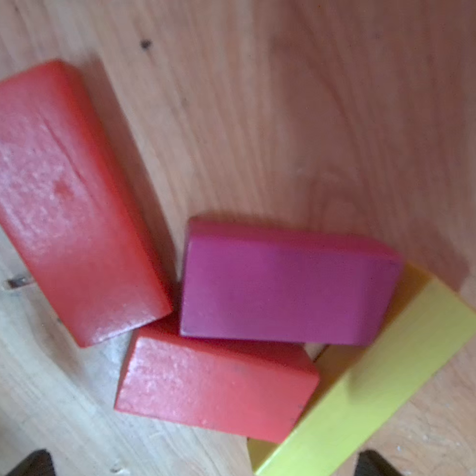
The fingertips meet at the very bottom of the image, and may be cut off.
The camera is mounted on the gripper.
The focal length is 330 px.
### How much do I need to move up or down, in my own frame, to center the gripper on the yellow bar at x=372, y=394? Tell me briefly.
6 millimetres up in the wrist view.

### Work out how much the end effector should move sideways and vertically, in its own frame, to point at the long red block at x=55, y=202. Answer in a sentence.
Shift 34 millimetres left and 69 millimetres up.

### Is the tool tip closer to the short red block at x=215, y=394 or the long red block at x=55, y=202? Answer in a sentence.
That would be the short red block.

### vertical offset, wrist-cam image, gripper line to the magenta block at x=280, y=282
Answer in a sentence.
It's 47 millimetres up.

